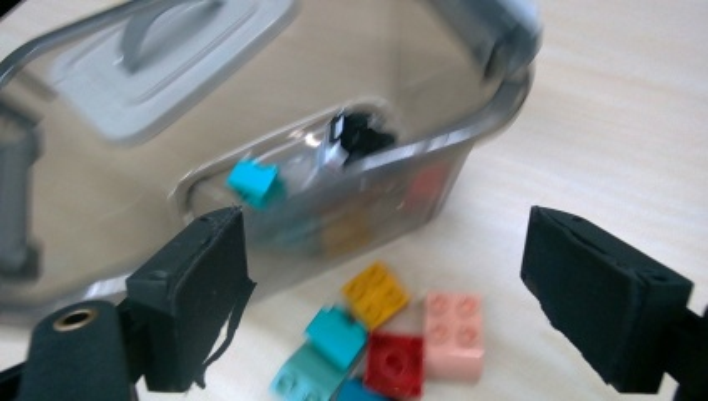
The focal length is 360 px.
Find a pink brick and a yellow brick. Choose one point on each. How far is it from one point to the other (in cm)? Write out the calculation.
Pink brick: pixel (453, 324), depth ≈ 20.7 cm
Yellow brick: pixel (376, 294), depth ≈ 22.0 cm
Offset across the image ≈ 4.5 cm
Depth offset = 22.0 − 20.7 = 1.3 cm
Distance = √(offset across the image² + depth offset²) = √(4.5² + 1.3²) = 4.7 cm
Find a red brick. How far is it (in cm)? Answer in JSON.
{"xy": [393, 365], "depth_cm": 20.3}
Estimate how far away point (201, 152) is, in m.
0.31
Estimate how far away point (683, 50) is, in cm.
29.3
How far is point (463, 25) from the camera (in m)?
0.17
